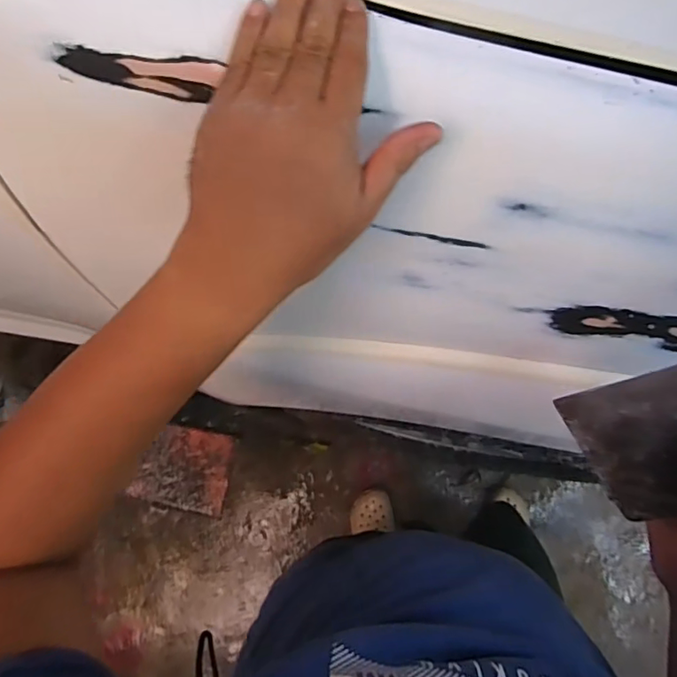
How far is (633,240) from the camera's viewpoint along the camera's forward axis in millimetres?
339

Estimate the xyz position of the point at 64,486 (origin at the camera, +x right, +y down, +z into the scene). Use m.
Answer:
(-0.150, 0.080, 0.301)

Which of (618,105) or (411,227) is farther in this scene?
(411,227)

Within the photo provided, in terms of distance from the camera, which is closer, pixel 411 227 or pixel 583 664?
pixel 411 227

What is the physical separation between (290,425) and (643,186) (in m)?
1.326

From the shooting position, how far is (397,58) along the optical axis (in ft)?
0.931

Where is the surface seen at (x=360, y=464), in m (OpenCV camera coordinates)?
(0.062, 0.346, 1.523)

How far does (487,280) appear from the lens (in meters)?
0.384

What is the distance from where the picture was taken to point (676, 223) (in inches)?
12.99

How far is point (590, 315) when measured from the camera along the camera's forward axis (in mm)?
400

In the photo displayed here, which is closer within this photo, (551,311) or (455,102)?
(455,102)

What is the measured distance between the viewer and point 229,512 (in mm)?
1497

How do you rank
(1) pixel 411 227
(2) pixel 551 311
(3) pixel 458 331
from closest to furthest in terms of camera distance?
(1) pixel 411 227
(2) pixel 551 311
(3) pixel 458 331

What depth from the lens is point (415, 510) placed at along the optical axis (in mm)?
1512

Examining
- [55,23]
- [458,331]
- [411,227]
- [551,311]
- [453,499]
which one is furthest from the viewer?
[453,499]

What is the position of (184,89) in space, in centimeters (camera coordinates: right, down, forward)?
(-8.8, -14.3, 29.6)

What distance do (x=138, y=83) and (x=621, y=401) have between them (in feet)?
1.155

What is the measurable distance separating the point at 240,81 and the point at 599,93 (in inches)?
7.84

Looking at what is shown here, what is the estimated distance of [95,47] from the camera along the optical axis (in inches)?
11.17

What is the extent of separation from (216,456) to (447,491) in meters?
0.671

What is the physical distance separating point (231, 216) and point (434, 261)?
6.96 inches

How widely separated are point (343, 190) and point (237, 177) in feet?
0.168

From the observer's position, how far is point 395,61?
28.4 cm
